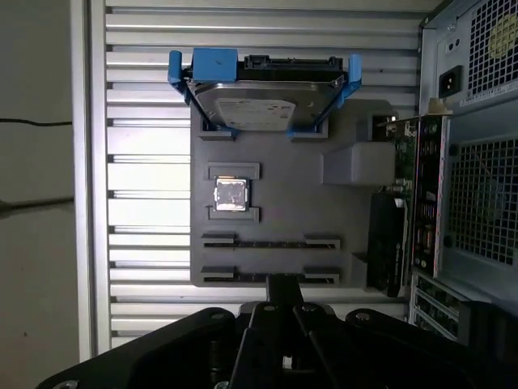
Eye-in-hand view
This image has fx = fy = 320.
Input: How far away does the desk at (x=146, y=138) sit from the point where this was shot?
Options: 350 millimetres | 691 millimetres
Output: 350 millimetres
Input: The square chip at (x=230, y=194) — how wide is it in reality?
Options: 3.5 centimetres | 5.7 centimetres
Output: 3.5 centimetres
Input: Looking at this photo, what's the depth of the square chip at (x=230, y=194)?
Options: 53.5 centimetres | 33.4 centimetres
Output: 33.4 centimetres
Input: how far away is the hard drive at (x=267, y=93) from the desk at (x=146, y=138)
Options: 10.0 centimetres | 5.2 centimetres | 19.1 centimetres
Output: 19.1 centimetres
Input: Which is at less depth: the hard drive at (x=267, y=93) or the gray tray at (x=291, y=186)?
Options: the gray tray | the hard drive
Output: the hard drive
